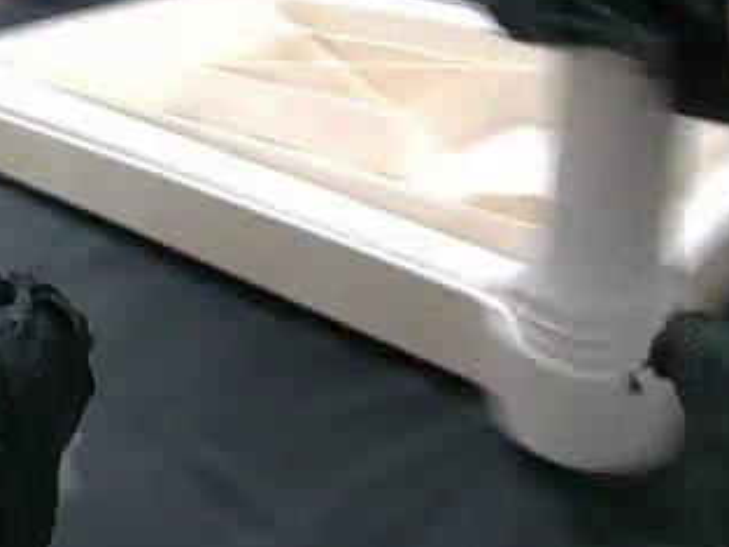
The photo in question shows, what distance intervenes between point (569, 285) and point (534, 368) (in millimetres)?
31

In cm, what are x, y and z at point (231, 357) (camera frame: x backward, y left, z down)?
(-34.2, 4.8, 3.0)

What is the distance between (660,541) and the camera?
0.261 meters

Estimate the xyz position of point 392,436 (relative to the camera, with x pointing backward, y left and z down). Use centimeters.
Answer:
(-30.3, -0.8, 5.1)

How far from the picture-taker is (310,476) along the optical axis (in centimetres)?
28.7

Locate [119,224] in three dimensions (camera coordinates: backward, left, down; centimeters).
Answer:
(-43.2, 11.3, -2.3)

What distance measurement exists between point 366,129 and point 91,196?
0.145 metres

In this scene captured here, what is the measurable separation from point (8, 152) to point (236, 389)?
22.4cm

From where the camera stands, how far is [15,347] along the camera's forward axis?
87 millimetres

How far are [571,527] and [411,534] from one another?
44 mm

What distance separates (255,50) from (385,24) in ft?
0.303

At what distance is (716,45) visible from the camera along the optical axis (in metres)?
0.185

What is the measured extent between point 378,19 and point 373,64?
0.249 feet

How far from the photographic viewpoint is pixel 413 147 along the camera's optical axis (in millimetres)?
483

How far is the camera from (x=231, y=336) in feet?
1.162

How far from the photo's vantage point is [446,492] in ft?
0.919

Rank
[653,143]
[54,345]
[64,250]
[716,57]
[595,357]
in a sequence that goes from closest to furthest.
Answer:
[54,345] < [716,57] < [653,143] < [595,357] < [64,250]

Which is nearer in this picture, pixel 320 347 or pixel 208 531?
pixel 208 531

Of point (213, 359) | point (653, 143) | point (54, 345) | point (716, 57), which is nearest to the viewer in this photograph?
point (54, 345)

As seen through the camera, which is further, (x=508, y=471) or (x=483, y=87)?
(x=483, y=87)

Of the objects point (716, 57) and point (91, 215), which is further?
point (91, 215)

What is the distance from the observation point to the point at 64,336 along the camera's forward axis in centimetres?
9.9

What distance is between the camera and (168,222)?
40.9 cm
